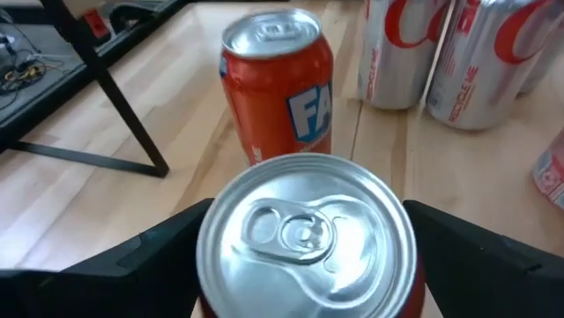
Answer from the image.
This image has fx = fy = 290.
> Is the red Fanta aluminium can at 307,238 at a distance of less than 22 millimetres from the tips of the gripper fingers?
no
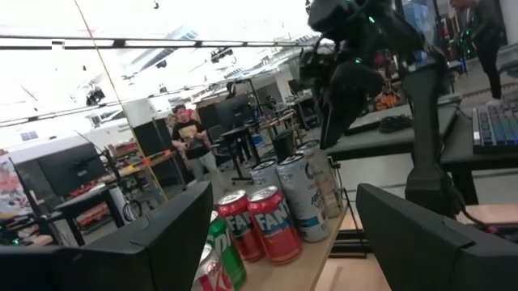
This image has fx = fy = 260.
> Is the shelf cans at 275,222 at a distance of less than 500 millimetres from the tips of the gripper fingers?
yes
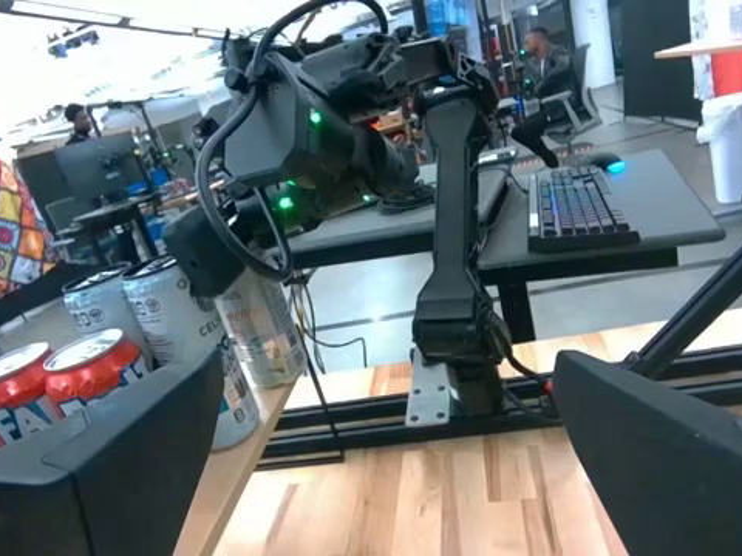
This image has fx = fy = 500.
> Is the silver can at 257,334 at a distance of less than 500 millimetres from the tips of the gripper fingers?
yes
